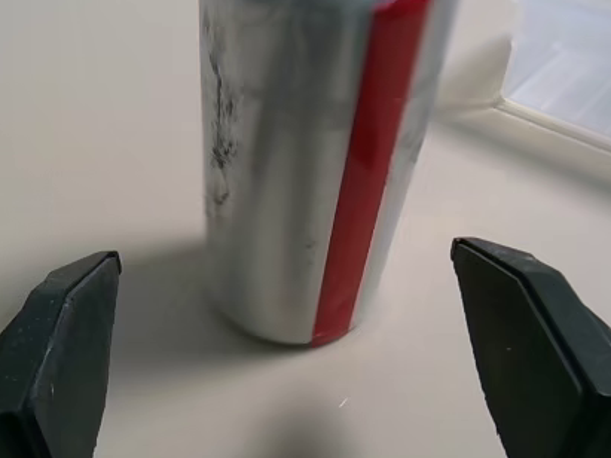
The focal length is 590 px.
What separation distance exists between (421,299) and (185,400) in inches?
3.04

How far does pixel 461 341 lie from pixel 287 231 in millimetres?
71

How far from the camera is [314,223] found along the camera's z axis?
127 millimetres

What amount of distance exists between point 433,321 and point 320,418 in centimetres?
4.8

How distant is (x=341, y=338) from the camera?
16.8cm

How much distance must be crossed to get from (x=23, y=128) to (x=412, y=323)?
0.172 metres

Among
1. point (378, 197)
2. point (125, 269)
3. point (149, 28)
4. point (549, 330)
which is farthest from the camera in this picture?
point (149, 28)

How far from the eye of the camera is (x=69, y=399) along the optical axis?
0.087 meters

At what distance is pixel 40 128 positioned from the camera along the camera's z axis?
232 millimetres

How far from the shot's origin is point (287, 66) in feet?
0.332

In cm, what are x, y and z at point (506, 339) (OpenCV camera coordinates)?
(3.5, 1.9, 10.5)

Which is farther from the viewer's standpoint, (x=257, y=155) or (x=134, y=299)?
(x=134, y=299)

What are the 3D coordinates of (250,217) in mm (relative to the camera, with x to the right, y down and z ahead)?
(-12, -2, 130)

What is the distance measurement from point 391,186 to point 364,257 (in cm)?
2.2

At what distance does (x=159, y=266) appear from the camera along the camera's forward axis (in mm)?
182

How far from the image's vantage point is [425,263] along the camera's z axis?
19.3 centimetres

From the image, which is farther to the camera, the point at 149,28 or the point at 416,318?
the point at 149,28

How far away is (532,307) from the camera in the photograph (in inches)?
3.84

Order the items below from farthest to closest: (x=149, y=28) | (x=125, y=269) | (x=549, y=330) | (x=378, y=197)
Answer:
(x=149, y=28) > (x=125, y=269) > (x=378, y=197) > (x=549, y=330)

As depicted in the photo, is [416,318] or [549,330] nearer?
[549,330]

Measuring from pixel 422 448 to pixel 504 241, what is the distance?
0.084 meters

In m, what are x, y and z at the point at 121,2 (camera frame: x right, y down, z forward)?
(-0.106, -0.131, 0.331)

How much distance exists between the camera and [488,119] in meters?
0.257
